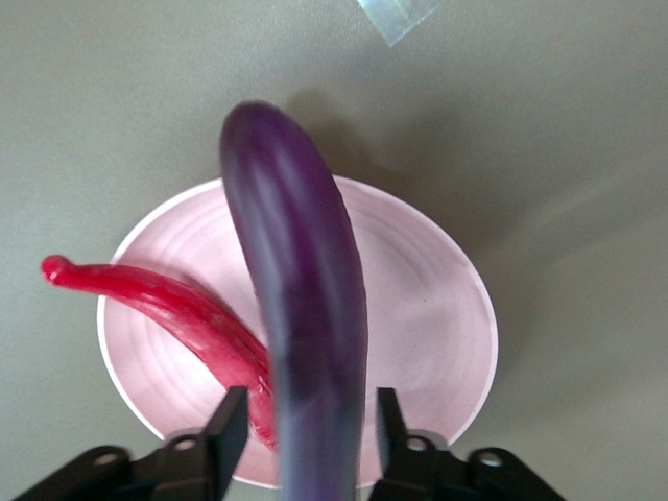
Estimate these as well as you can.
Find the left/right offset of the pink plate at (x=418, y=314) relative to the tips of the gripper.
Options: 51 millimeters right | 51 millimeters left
51 millimeters right
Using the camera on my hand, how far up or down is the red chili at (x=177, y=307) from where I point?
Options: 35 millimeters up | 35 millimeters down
35 millimeters up
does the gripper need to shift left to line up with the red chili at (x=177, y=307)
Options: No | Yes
Yes
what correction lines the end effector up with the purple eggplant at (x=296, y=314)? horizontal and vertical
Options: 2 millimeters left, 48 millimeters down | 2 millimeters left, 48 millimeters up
2 millimeters left, 48 millimeters up
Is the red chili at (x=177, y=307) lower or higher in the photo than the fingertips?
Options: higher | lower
higher
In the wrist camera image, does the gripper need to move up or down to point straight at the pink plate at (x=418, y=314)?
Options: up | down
up
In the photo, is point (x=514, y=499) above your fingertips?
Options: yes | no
no
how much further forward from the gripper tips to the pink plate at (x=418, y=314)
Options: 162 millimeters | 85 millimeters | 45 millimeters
45 millimeters
